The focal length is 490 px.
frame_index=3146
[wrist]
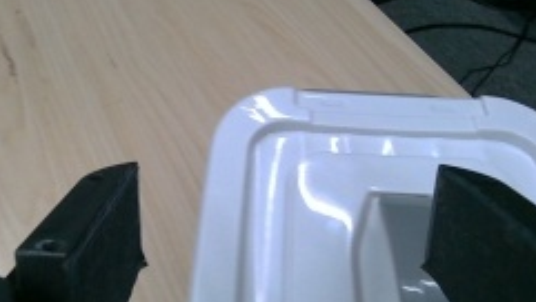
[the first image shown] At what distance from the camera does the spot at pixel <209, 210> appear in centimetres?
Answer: That's 19.4 centimetres.
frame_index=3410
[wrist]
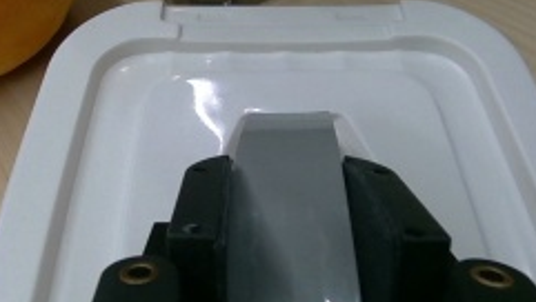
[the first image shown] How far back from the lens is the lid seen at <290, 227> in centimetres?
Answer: Around 19.9 centimetres.
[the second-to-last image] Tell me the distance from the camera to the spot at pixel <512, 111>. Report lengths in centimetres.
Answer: Roughly 23.6 centimetres.
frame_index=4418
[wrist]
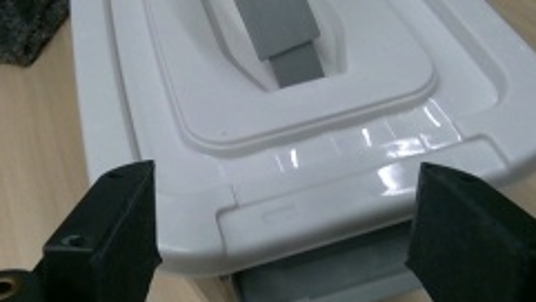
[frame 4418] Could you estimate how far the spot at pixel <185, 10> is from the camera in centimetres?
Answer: Depth: 21.6 centimetres.
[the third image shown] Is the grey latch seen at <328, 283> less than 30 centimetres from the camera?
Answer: Yes.
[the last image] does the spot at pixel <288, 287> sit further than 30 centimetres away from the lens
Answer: No.
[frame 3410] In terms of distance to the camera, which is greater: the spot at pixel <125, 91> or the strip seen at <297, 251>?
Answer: The spot at pixel <125, 91> is further away.
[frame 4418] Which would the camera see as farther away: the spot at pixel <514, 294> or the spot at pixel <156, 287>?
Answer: Probably the spot at pixel <156, 287>.
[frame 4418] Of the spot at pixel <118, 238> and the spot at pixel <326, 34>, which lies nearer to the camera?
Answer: The spot at pixel <118, 238> is closer to the camera.
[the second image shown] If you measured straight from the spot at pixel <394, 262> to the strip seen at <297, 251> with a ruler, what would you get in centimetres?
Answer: About 1.8 centimetres, straight-line.
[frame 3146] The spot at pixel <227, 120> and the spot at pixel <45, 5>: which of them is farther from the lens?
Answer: I think the spot at pixel <45, 5>.
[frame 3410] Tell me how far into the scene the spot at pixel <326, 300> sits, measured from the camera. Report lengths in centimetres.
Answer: Maybe 7.9 centimetres.
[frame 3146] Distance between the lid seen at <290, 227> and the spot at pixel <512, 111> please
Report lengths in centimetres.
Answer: Estimated: 12.3 centimetres.
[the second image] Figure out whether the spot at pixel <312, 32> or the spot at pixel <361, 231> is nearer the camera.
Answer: It looks like the spot at pixel <361, 231> is nearer.
